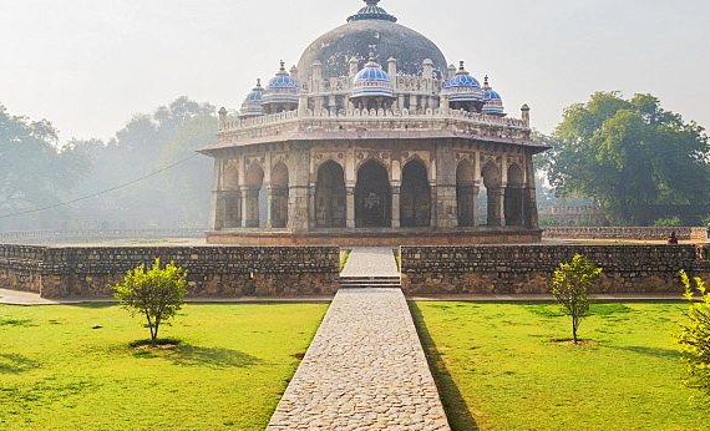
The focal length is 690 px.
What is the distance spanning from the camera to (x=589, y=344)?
35.1 feet

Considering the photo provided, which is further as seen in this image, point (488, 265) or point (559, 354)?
point (488, 265)

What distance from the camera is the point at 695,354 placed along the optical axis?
5.49 m

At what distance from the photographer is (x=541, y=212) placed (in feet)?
185

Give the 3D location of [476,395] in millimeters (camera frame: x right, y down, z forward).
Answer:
(1372, 2024, 7832)

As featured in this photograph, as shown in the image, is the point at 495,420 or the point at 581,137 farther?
the point at 581,137

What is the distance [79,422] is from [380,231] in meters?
20.1

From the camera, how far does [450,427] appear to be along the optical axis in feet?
20.6

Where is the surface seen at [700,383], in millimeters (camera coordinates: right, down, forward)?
(2779, 1344, 5570)

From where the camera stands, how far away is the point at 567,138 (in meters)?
55.3

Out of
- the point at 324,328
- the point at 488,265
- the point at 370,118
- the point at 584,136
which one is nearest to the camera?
the point at 324,328

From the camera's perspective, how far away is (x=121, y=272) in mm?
17415

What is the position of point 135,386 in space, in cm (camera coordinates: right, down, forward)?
(-262, 205, 836)

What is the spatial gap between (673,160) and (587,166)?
5971 millimetres

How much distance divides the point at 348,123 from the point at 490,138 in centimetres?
583

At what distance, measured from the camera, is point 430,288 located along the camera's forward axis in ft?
54.9

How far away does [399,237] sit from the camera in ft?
86.6

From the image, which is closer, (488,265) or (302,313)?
(302,313)

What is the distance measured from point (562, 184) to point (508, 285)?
3966cm

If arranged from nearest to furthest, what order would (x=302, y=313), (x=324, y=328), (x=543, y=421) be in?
(x=543, y=421) < (x=324, y=328) < (x=302, y=313)

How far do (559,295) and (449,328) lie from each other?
202cm

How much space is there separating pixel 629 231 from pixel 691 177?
1466 centimetres

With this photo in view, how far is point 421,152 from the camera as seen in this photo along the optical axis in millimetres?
27343
